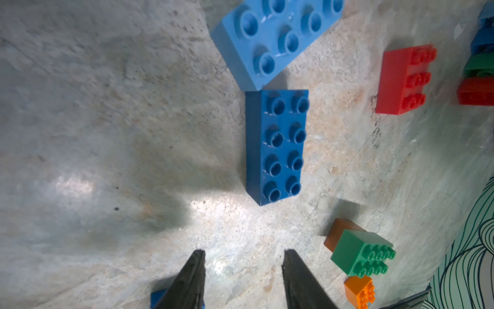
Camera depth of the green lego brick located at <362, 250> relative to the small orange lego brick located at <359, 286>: closer.
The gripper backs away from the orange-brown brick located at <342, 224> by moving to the left.
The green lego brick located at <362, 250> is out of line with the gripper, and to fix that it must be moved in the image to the left.
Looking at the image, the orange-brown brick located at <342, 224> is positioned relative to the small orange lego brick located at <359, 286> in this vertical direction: up.
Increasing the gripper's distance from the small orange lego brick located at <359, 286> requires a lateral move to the left.
